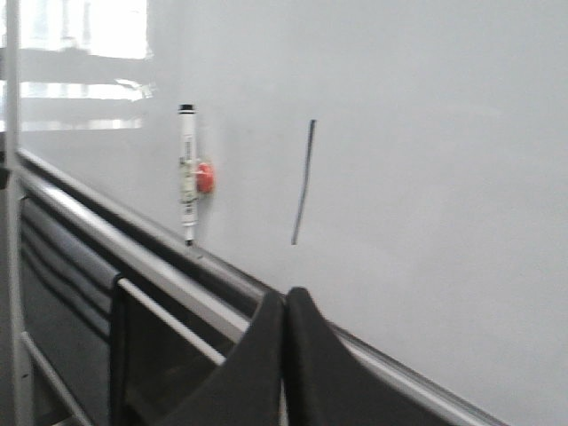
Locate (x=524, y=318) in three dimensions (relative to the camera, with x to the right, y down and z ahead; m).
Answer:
(0.137, 0.066, 0.253)

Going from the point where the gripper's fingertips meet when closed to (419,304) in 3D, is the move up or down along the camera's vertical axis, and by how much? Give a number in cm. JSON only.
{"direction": "down", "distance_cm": 3.6}

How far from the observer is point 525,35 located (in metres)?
0.233

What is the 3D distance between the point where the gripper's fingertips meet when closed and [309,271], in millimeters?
241

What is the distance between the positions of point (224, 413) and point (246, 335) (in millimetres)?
25

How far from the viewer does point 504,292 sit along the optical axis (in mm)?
258

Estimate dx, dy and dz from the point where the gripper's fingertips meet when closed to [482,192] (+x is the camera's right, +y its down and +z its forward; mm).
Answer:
(114, -39, 140)

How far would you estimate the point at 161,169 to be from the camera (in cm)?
50.0

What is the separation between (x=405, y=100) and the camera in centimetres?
28.0

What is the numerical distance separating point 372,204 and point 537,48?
0.438 ft

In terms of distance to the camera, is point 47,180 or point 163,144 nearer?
point 163,144

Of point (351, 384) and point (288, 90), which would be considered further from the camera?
point (288, 90)

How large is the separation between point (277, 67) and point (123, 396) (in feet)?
1.912

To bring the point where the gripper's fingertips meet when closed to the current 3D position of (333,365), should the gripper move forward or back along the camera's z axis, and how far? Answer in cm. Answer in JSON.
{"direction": "back", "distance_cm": 4.1}

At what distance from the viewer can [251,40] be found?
372 mm

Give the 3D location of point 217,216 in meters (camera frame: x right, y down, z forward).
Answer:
(-0.070, 0.013, 0.435)

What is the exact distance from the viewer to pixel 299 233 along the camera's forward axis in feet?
1.179

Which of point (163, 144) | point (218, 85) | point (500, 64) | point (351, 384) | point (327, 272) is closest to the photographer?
point (351, 384)

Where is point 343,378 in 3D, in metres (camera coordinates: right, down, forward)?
(0.009, 0.029, 0.073)

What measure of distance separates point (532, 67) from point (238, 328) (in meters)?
0.327

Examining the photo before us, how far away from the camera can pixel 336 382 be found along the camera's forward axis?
7.2 centimetres

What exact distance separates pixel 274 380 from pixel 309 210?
27.7 centimetres

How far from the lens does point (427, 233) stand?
0.283 m

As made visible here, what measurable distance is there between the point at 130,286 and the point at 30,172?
392 mm

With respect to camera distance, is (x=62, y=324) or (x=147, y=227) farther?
(x=62, y=324)

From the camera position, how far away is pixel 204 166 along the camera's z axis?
0.428 m

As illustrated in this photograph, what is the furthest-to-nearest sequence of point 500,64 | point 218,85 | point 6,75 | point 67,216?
point 6,75 > point 67,216 > point 218,85 > point 500,64
